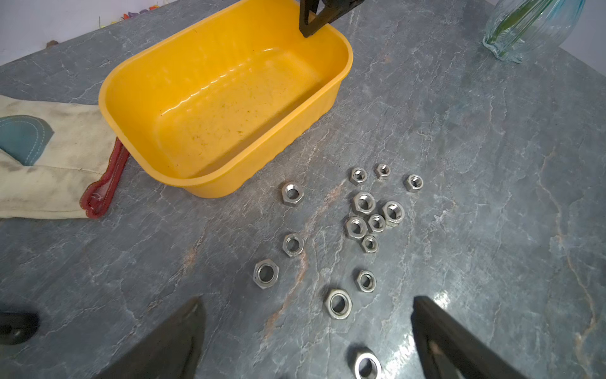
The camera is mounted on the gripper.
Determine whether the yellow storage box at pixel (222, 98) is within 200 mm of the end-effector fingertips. no
